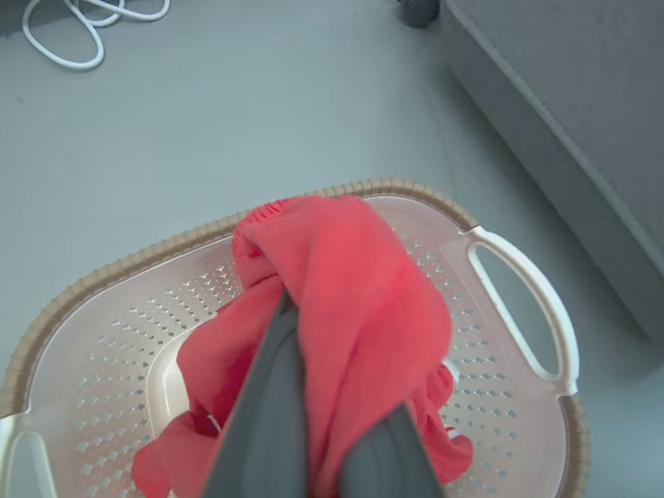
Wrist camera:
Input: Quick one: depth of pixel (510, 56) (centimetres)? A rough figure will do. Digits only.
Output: 32
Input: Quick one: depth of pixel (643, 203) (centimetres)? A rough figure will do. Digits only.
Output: 27
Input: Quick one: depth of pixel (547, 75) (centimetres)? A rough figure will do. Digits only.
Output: 29
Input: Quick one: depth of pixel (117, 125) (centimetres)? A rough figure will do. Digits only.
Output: 39
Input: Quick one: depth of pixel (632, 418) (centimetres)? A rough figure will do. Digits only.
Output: 35
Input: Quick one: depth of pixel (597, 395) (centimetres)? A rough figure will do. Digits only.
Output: 36
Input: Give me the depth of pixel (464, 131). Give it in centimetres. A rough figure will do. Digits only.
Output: 45
